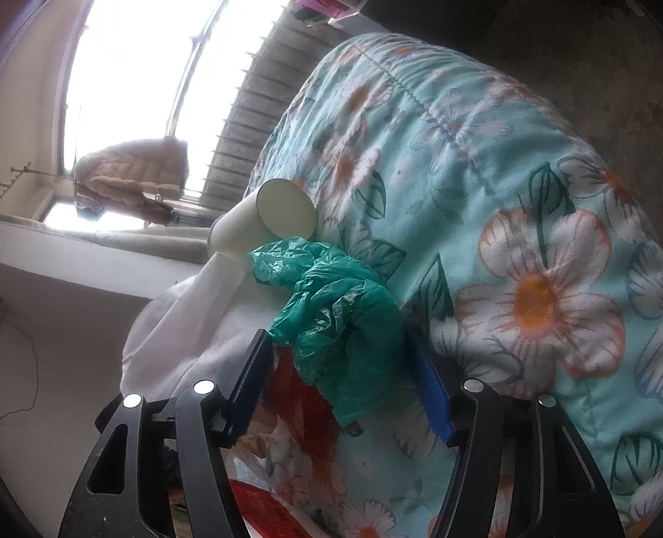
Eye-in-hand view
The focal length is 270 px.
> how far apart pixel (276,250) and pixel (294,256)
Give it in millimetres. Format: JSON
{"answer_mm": 13}
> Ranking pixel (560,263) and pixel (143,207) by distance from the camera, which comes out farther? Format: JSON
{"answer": "pixel (143,207)"}
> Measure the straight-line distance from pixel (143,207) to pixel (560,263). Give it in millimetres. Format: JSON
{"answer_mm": 2126}
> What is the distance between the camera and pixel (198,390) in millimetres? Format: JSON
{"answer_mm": 74}
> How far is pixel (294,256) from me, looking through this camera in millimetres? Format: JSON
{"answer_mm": 132}
